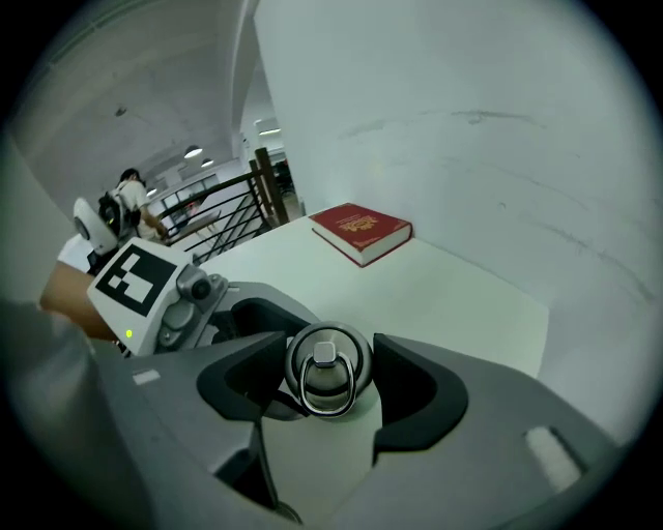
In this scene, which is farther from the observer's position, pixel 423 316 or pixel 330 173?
pixel 330 173

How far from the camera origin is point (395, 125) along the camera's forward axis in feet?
0.898

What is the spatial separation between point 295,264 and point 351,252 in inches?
5.73

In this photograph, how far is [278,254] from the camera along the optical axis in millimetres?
441

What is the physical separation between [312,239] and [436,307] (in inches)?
14.44

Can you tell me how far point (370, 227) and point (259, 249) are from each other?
354mm

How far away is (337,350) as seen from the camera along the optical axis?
0.267 feet

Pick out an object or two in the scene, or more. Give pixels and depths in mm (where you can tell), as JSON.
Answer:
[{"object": "red book", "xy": [361, 232], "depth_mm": 364}, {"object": "metal ring", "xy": [326, 393]}]

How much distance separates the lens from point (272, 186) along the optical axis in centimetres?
187.0

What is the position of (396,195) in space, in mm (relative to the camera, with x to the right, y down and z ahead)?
(168, -173, 378)

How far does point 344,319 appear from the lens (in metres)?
0.250

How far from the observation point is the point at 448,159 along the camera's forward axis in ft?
0.746

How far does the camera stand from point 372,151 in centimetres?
36.6

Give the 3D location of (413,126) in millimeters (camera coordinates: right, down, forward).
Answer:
(169, -279, 243)

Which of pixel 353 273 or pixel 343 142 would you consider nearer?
pixel 353 273

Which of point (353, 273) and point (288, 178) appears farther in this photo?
point (288, 178)

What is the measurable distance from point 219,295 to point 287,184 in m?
5.570

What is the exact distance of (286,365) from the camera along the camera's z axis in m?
0.077
